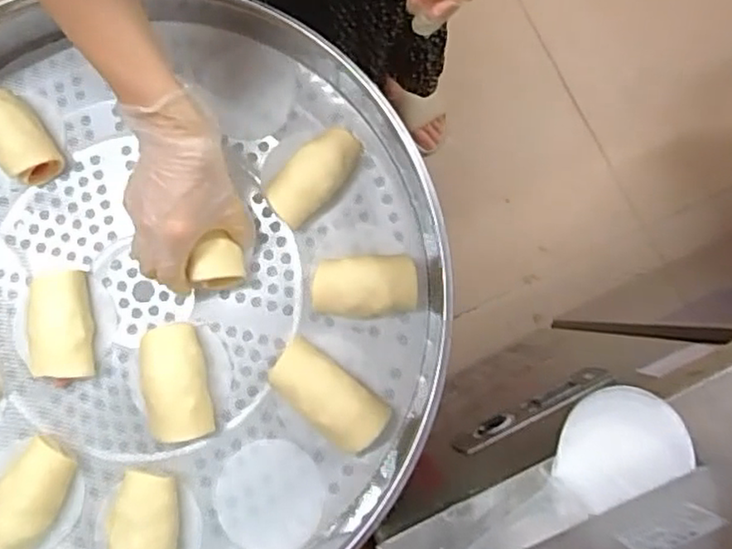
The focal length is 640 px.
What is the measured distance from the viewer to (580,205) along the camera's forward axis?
4.213 feet

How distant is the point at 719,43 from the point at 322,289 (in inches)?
50.17

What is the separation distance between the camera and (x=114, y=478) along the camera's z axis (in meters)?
0.556

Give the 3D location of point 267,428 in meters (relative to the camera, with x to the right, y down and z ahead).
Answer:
(-0.087, 0.126, 0.563)

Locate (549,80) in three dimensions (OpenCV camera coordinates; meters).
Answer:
(0.379, -0.411, 1.319)

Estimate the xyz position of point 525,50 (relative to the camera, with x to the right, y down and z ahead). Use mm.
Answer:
(332, -476, 1315)

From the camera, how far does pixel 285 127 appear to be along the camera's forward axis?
0.574 meters

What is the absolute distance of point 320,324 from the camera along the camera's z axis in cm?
57.4

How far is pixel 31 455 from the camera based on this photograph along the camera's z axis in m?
0.520

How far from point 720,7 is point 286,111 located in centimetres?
126.6

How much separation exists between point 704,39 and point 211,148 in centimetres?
133.6

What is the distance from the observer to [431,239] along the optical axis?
0.573 meters

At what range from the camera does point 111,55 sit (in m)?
0.394

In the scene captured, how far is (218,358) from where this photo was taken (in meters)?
0.560

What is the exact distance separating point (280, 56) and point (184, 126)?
0.179 meters

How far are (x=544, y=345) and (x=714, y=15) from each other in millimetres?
912

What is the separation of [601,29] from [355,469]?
1329 millimetres

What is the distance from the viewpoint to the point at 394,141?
578mm
